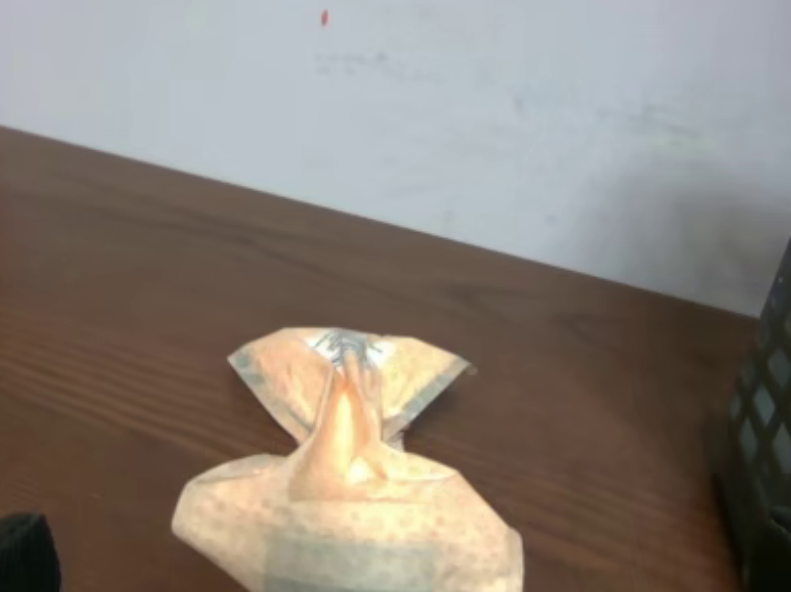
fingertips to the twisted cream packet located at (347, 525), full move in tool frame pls Left: 0.009 m, down: 0.116 m and forward: 0.129 m.
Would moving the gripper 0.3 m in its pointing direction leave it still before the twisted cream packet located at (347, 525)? No.
